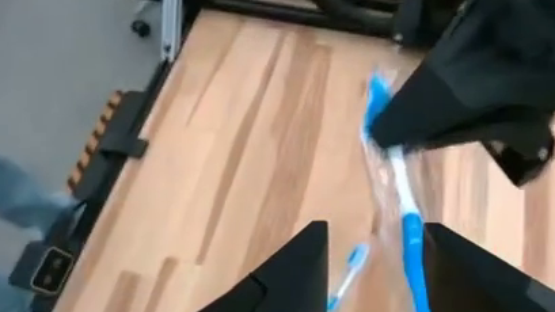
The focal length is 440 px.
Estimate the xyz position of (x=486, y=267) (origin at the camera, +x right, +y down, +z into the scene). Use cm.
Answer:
(3.7, 2.0, 7.3)

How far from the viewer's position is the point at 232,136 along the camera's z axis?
586mm

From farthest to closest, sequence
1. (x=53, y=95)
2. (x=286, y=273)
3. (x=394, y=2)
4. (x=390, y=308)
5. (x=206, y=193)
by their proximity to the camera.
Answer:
(x=53, y=95)
(x=394, y=2)
(x=206, y=193)
(x=390, y=308)
(x=286, y=273)

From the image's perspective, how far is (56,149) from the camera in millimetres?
1577

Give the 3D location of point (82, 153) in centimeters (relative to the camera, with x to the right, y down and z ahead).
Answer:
(-64.2, -0.6, 155.6)

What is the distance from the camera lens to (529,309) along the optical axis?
0.06 m

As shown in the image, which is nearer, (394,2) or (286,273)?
(286,273)

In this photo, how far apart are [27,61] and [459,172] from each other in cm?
174.9

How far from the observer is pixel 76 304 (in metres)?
0.50

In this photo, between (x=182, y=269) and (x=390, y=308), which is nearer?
(x=390, y=308)

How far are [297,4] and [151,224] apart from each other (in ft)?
1.26

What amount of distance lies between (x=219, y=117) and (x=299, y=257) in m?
0.53

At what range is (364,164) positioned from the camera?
0.55 metres

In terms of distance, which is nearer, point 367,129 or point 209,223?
point 367,129

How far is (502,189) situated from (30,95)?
5.508 feet

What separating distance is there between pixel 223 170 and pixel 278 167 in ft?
0.23

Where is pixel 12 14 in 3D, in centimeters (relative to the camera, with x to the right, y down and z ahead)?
(-105.4, -57.0, 192.4)

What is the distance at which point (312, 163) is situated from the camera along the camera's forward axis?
1.821 ft

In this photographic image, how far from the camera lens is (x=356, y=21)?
63.5cm

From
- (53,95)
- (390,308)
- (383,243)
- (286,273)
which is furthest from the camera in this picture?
(53,95)

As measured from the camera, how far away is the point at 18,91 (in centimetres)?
171.8

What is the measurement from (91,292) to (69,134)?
4.018ft

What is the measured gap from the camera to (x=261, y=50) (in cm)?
65.2
